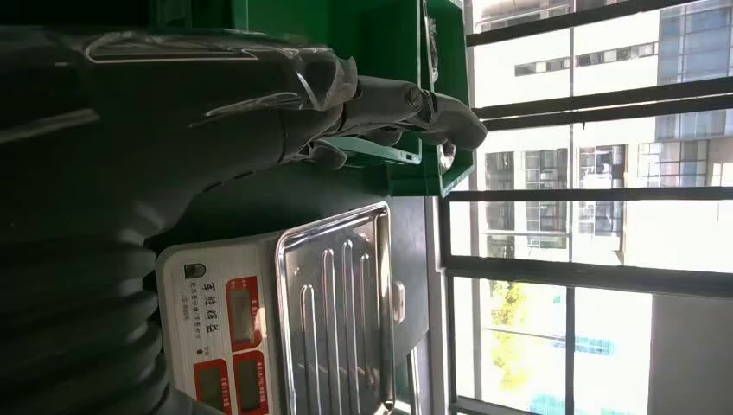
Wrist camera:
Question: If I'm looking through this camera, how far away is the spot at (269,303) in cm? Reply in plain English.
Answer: Estimated at 32.6 cm.

